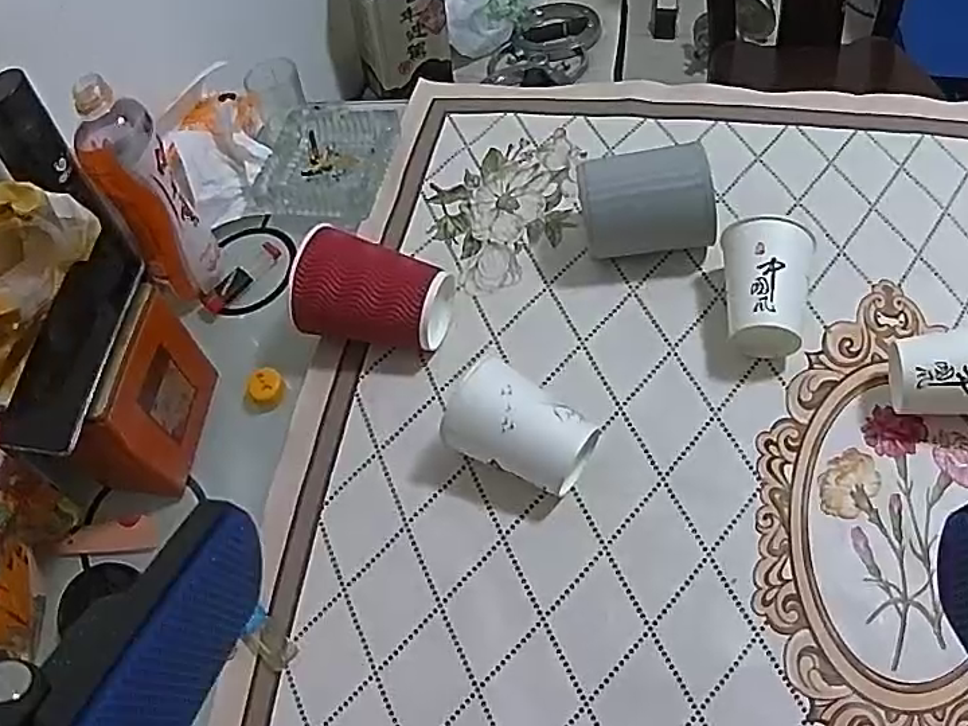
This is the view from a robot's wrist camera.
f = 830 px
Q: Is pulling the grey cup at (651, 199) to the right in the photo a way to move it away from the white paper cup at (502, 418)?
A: yes
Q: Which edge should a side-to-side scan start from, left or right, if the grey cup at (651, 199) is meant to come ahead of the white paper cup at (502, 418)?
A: right
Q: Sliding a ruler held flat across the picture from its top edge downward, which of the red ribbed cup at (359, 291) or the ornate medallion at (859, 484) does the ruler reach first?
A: the red ribbed cup
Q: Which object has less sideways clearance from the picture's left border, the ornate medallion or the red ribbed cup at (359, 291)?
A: the red ribbed cup
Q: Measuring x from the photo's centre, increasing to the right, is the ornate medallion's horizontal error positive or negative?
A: positive
